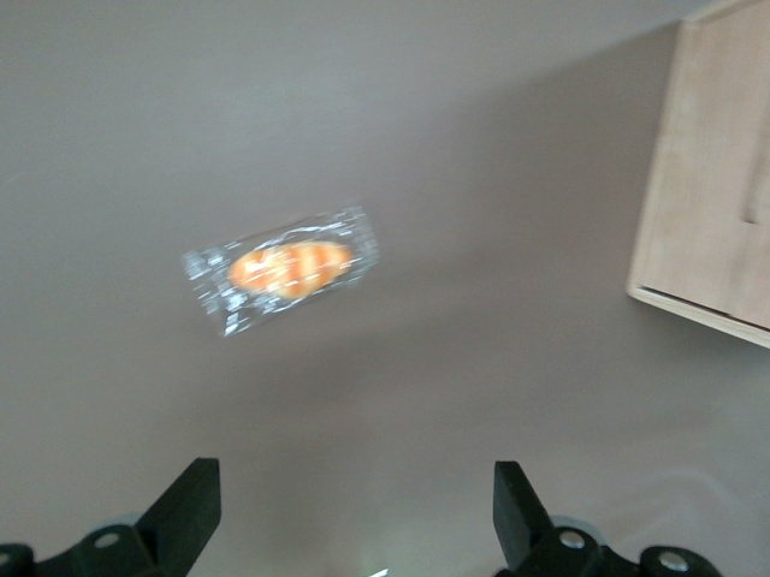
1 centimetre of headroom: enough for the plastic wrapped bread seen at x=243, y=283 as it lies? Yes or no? No.
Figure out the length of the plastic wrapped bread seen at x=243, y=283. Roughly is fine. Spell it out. Twenty centimetres.
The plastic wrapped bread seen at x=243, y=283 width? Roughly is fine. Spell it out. Eight centimetres.
